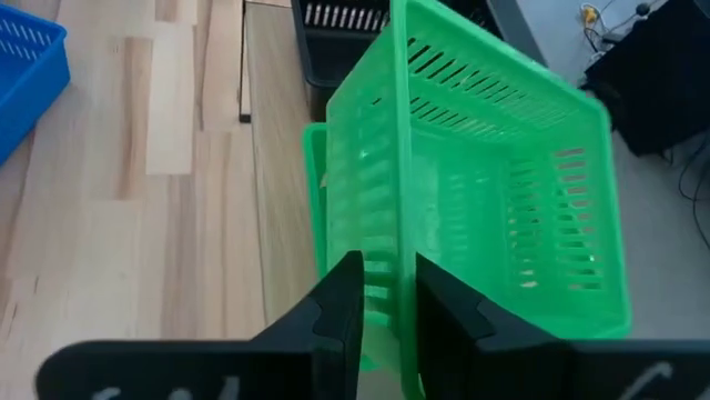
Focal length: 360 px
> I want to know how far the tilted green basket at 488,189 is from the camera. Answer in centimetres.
21.7
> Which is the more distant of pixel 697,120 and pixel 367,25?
pixel 697,120
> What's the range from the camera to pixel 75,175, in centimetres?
33.0
